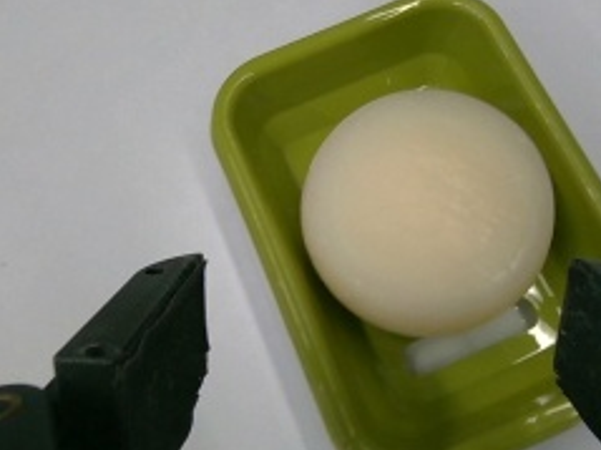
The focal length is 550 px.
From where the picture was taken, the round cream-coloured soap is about 13.6 cm away.
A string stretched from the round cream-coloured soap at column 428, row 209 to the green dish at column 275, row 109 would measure 6.8 cm.
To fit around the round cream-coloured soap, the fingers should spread 6.4 cm.
